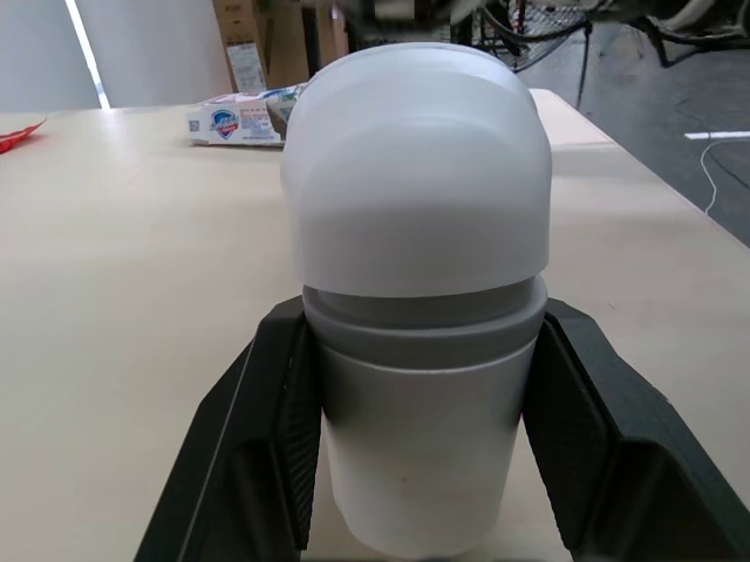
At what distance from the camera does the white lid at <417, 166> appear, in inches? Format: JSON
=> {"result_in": 2.4}
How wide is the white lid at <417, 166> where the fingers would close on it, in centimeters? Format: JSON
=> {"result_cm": 4.1}
